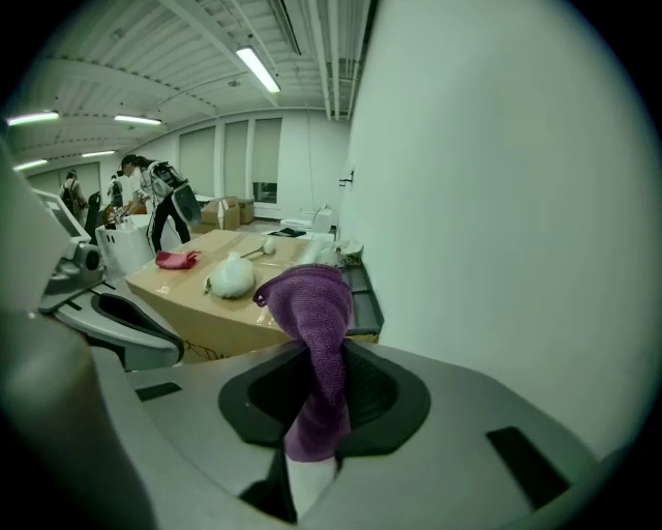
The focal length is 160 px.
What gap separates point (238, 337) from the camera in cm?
33.3

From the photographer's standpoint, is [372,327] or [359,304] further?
[359,304]

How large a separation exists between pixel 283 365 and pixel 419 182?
293 mm

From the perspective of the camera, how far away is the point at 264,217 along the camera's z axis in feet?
13.045

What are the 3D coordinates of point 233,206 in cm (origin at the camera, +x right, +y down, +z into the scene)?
(-194.0, -113.5, 281.3)

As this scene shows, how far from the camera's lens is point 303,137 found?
10.662ft

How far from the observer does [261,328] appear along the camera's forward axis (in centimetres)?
30.6

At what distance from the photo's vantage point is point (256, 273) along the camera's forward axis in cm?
49.4

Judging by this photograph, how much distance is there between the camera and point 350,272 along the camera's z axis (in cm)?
52.2

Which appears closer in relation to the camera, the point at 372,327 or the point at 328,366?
the point at 328,366

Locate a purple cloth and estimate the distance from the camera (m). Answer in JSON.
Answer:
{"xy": [313, 300], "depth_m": 0.102}

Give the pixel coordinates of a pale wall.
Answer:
(497, 207)

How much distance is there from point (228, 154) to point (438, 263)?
5.359m

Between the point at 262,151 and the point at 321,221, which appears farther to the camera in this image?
the point at 262,151

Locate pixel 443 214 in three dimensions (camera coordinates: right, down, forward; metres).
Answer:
(0.140, -0.058, 0.161)

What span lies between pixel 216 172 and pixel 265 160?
4.952ft

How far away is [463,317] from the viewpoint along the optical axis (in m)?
0.114

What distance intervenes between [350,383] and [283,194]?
426.0 cm

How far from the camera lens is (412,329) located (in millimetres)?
195
